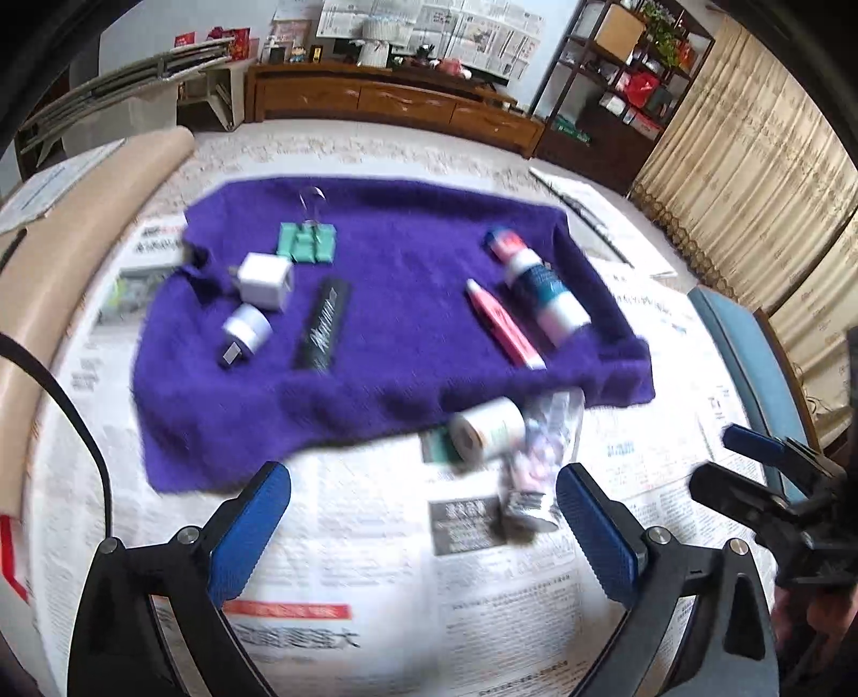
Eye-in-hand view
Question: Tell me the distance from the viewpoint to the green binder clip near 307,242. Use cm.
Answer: 21 cm.

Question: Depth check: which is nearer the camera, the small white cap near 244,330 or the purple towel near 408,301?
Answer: The small white cap.

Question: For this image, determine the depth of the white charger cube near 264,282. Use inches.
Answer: 7 in.

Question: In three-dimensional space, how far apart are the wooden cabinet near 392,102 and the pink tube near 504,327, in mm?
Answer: 1902 mm.

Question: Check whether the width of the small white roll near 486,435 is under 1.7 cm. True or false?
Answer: False.

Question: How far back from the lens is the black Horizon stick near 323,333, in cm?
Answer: 18 cm.

